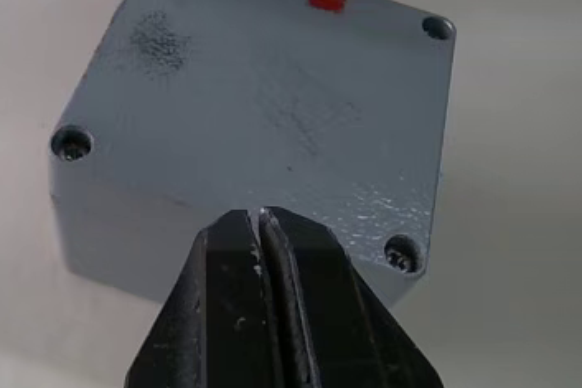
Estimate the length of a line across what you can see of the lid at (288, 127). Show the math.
True size ≈ 7.6 cm
Edge pixels: (89, 65), (437, 173)
Size in the image = √((437 - 89)² + (173 - 65)²) = 364 px
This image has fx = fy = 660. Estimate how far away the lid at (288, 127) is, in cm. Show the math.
Depth = focal length · true size / size in the image = 660 · 7.6 / 364 = 13.8 cm
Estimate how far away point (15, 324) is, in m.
0.166
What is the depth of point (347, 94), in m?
0.143
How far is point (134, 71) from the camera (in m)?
0.138
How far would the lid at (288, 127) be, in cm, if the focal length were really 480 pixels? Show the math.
Depth = focal length · true size / size in the image = 480 · 7.6 / 364 = 10.0 cm
